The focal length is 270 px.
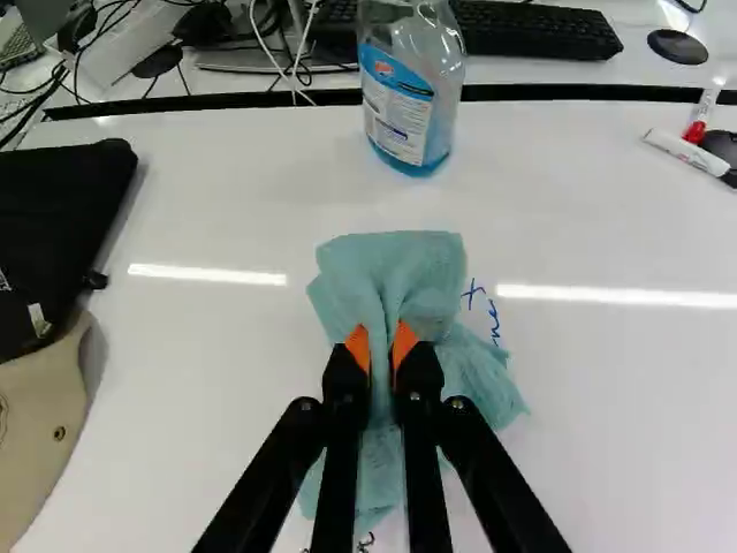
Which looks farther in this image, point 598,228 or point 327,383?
point 598,228

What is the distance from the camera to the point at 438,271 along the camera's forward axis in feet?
0.557

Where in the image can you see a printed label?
(394, 106)

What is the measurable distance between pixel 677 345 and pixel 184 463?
449 mm

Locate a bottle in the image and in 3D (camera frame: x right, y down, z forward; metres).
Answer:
[437, 69], at (0.049, -0.182, 0.229)

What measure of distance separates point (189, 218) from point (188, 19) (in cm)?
36.4

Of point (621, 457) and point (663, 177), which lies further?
point (663, 177)

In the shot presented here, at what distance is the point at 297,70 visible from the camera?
0.399m

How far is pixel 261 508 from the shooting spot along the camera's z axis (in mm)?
86

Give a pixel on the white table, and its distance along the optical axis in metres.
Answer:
(220, 381), 0.256 metres

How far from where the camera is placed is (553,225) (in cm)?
29.6

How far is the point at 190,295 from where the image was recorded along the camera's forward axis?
291 mm

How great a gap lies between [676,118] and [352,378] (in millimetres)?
524

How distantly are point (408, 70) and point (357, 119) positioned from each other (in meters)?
0.162

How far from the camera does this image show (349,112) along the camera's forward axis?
38.2 cm

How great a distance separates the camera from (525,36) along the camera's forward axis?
374mm

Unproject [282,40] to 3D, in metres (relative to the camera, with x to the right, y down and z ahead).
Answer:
(-0.139, -0.354, 0.391)

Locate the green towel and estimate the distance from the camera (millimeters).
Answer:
(420, 259), 166 millimeters

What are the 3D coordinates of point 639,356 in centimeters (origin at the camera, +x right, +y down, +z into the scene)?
(23.3, 6.3, 24.1)

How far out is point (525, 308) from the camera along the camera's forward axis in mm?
264

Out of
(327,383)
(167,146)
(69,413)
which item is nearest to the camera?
(327,383)
